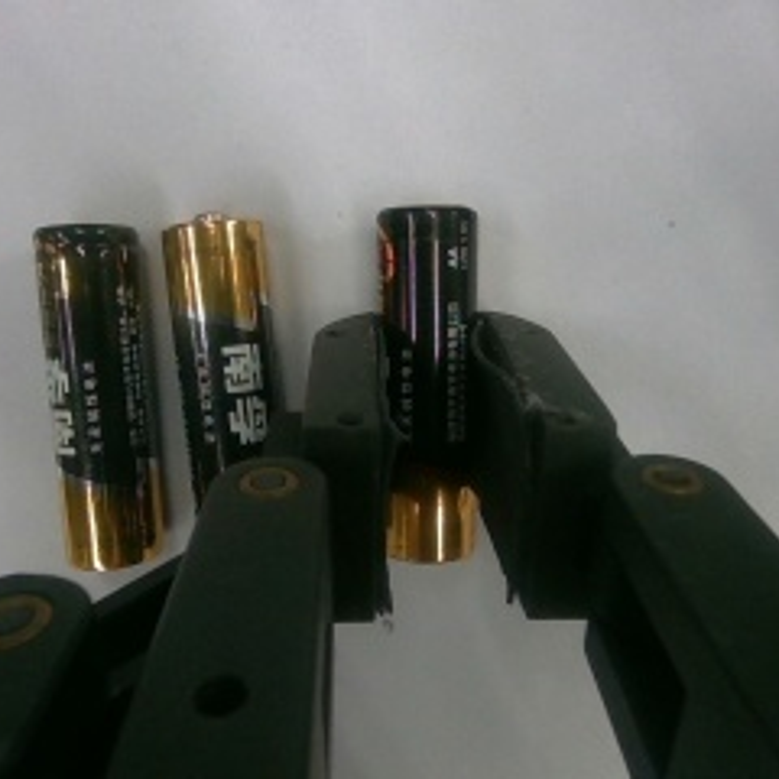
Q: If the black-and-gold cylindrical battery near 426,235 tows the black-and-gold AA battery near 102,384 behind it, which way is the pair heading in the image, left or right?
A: right
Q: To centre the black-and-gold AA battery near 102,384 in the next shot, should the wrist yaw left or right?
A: left
